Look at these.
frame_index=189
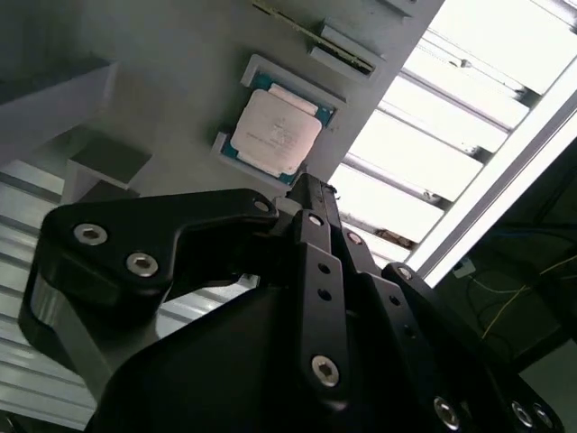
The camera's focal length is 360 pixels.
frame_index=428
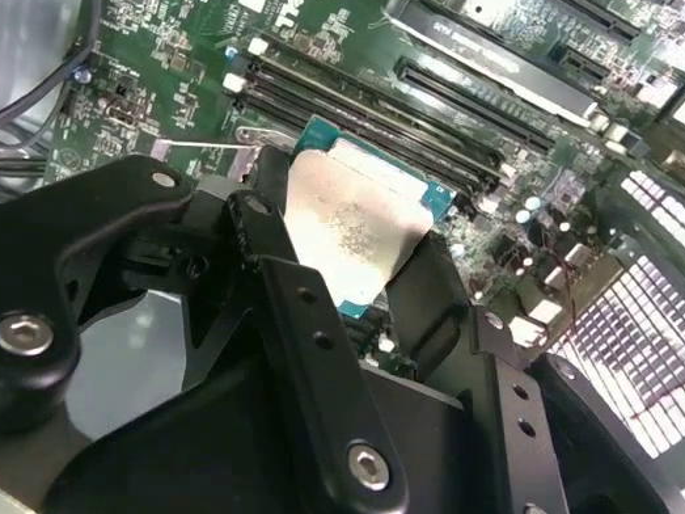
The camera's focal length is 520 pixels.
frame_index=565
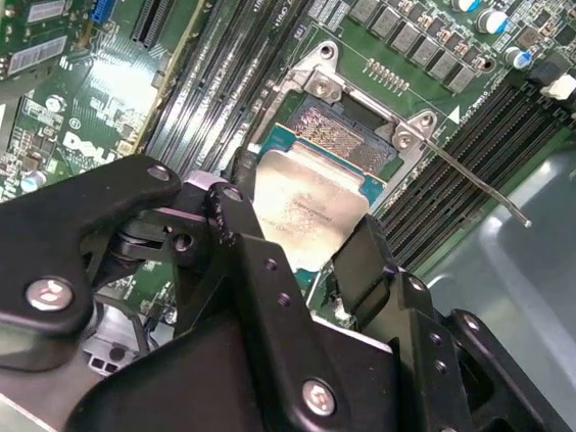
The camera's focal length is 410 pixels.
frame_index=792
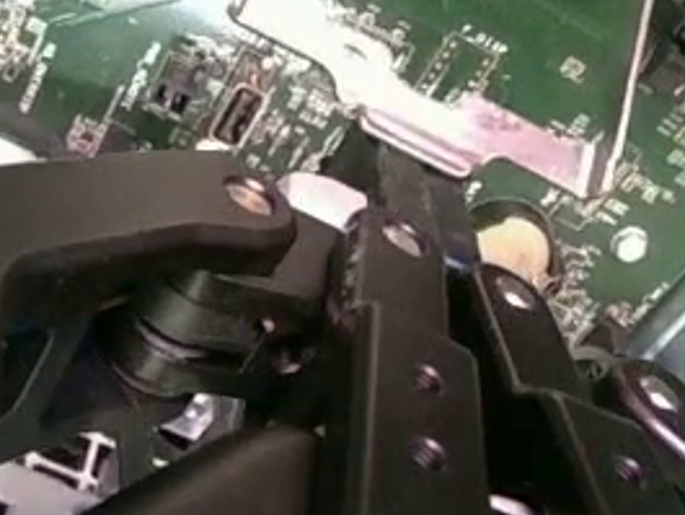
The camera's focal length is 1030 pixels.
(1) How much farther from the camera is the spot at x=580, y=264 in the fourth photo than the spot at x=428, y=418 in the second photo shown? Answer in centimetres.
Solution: 14.1
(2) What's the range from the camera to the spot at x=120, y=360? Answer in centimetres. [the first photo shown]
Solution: 6.3
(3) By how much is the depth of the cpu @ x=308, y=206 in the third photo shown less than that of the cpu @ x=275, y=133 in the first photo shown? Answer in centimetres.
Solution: 5.9
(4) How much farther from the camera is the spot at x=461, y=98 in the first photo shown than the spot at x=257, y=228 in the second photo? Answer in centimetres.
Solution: 10.5
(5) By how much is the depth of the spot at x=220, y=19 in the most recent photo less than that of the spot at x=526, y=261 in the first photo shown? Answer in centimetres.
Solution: 104.5
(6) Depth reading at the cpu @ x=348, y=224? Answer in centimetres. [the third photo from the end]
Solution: 14.0
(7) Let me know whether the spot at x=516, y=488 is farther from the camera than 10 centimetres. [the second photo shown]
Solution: No
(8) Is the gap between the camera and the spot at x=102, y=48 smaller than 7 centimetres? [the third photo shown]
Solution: No
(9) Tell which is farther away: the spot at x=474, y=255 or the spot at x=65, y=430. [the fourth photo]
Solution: spot at x=474, y=255
